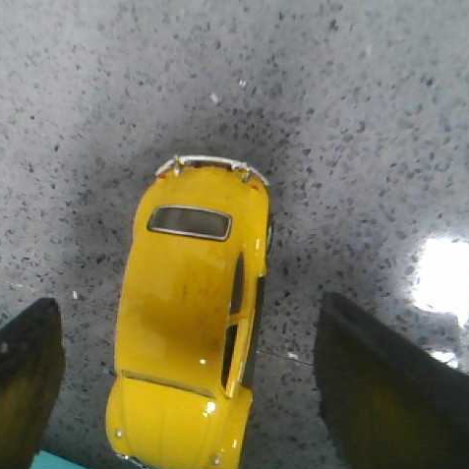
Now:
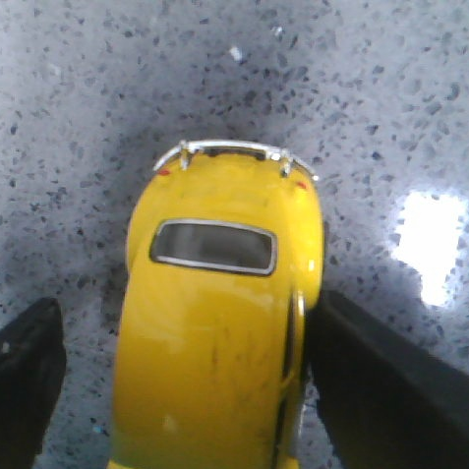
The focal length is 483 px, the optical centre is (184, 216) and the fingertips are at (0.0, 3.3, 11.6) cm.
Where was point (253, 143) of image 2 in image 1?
[223, 158]
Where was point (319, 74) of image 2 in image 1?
[270, 113]
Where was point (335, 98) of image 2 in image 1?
[281, 130]
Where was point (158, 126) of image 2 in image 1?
[159, 146]
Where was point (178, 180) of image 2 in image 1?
[170, 181]
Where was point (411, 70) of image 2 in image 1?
[332, 111]
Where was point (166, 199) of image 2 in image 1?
[161, 192]
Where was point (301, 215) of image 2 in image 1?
[253, 207]
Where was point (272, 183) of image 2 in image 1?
[235, 185]
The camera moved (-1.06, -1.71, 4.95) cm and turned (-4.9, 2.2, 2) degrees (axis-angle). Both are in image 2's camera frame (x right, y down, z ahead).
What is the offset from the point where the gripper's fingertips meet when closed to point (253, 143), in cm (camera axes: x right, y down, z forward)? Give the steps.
Match in image 1: (223, 158)
Lens distortion: small
Without the rotation = (223, 158) rotated by (4.9, -2.2, -2) degrees = (202, 115)
Parallax in x = 202 - 253 = -51 px
Pixels from centre = 202 - 184 = 18 px
Depth = (focal length * move right - pixels from centre * move ahead) / parallax = (483 * (-1.06) - 18 * 4.95) / (-51) = (-511.98 - 89.1) / (-51) = -601.08 / (-51) = 11.8 cm
Right of the camera = (x - centre x) * depth / focal length = (253 - 184) * 11.8 / 483 = 1.7 cm
Down from the camera = (y - centre y) * depth / focal length = (143 - 216) * 11.8 / 483 = -1.8 cm
From the fingertips = (right, down, depth) - fingertips = (1.7, -1.8, 11.8) - (0.0, 3.3, 11.6) = (1.7, -5.1, 0.2) cm
Between the fingers? no
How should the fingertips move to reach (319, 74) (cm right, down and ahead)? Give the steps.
Match in image 1: (270, 113)
Lens distortion: small
Without the rotation = (270, 113) rotated by (4.9, -2.2, -2) degrees = (248, 67)
Parallax in x = 248 - 319 = -71 px
Pixels from centre = 248 - 184 = 64 px
Depth = (focal length * move right - pixels from centre * move ahead) / parallax = (483 * (-1.06) - 64 * 4.95) / (-71) = (-511.98 - 316.8) / (-71) = -828.78 / (-71) = 11.7 cm
Right of the camera = (x - centre x) * depth / focal length = (319 - 184) * 11.7 / 483 = 3.3 cm
Down from the camera = (y - centre y) * depth / focal length = (74 - 216) * 11.7 / 483 = -3.4 cm
From the fingertips = (right, down, depth) - fingertips = (3.3, -3.4, 11.7) - (0.0, 3.3, 11.6) = (3.3, -6.7, 0.1) cm
Between the fingers? no
